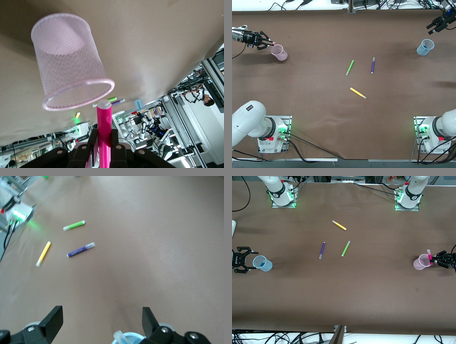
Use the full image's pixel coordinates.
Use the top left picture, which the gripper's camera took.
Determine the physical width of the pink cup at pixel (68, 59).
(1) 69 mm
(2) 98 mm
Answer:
1
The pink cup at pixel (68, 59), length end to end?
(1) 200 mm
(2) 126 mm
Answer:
2
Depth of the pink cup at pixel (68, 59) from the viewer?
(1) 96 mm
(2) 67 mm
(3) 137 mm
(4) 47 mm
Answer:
3
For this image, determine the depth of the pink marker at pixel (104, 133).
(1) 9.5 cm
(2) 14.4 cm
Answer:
2
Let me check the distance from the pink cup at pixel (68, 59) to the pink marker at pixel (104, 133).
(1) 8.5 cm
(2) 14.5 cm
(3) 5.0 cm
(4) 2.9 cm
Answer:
1
